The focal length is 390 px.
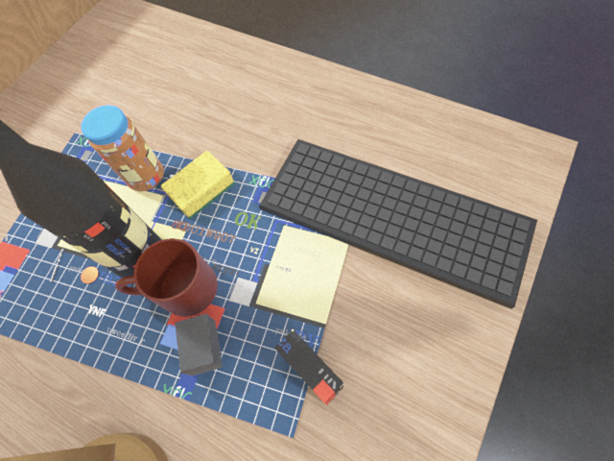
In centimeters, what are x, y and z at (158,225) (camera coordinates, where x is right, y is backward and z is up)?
(-21.8, -58.0, 0.8)

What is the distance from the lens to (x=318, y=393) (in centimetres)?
38.9

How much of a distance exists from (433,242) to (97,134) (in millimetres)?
450

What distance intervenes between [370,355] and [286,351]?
0.419ft

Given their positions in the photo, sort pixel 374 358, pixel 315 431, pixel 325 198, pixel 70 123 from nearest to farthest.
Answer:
pixel 315 431, pixel 374 358, pixel 325 198, pixel 70 123

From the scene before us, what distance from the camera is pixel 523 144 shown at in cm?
59.7

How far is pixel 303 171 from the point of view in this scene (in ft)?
1.909

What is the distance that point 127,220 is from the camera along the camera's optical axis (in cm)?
45.9

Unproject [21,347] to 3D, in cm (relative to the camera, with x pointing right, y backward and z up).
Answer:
(-37.6, -52.0, -15.3)

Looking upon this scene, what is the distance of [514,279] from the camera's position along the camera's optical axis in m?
0.491

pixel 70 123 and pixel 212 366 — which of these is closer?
pixel 212 366

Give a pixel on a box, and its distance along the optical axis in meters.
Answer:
[310, 367], 0.400 meters

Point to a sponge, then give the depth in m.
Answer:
(198, 184), 0.566 m

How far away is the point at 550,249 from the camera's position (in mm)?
1210

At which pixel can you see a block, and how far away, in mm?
(198, 345), 461 mm

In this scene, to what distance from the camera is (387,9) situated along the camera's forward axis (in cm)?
172.3

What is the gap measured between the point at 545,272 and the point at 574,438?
44.2 centimetres

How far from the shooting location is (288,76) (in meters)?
0.691

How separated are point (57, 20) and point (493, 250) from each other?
87.8 centimetres

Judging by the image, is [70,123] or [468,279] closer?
[468,279]

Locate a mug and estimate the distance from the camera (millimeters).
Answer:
(172, 277), 540 millimeters
